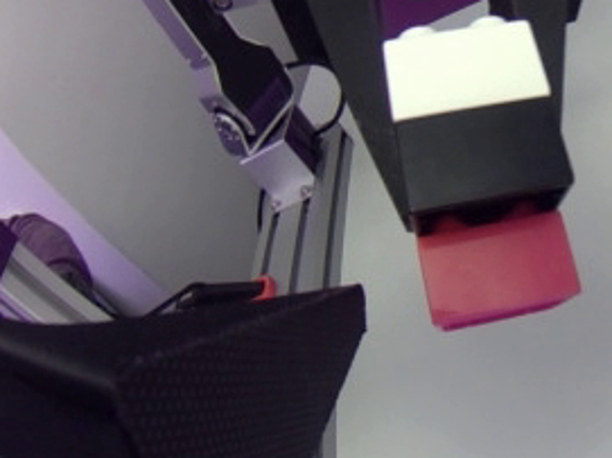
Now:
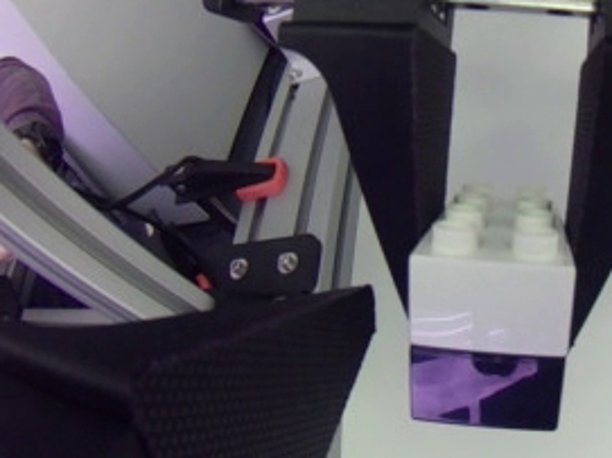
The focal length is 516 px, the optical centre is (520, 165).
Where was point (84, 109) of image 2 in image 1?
[111, 253]
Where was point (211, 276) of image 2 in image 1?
hidden
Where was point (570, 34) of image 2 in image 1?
hidden
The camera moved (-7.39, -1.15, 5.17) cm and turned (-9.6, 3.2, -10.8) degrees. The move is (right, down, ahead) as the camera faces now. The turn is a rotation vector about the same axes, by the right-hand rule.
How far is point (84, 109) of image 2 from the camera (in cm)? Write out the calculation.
Match in image 1: (111, 253)
Lens distortion: too large to triangulate
Depth by eye ≈ 92.7 cm
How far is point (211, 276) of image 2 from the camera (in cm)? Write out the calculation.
Match in image 1: hidden, so can't triangulate
Depth by eye ≈ 28.4 cm
